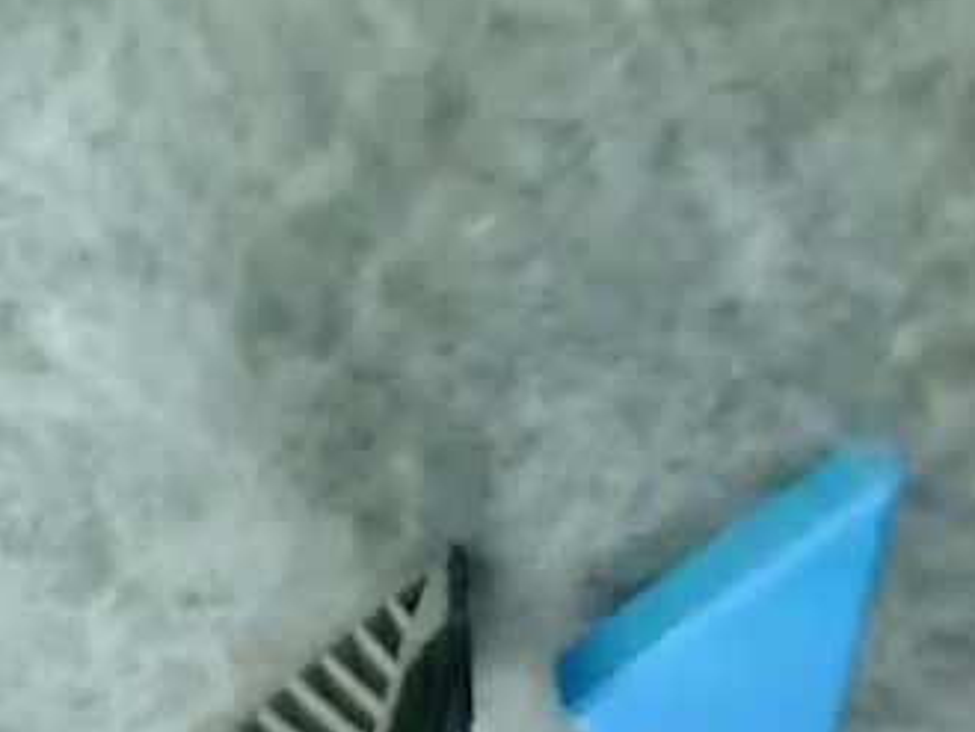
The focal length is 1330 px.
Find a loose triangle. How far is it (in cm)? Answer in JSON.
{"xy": [745, 668], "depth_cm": 11.3}
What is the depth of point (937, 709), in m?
0.126
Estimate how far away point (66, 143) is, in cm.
9.5
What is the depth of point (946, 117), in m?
0.098
